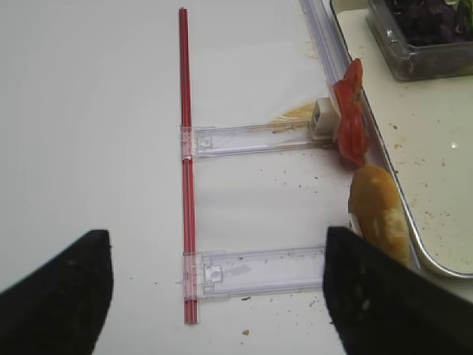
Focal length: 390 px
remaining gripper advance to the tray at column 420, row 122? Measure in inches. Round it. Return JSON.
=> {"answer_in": 11}
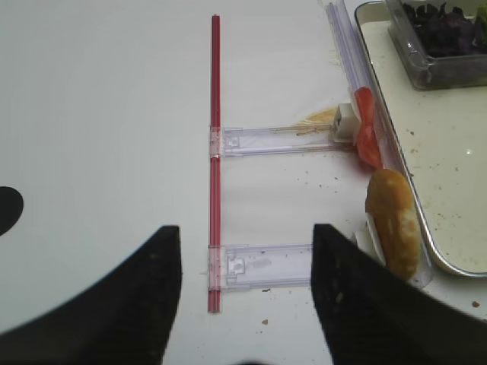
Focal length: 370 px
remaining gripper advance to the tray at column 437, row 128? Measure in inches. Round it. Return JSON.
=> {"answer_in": 11}
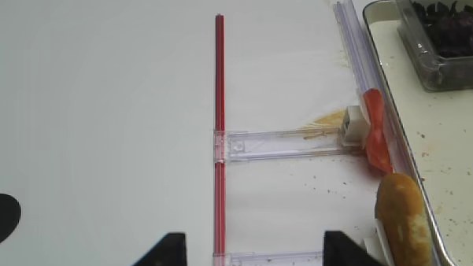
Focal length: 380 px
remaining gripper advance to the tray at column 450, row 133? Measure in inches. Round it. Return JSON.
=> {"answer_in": 11}
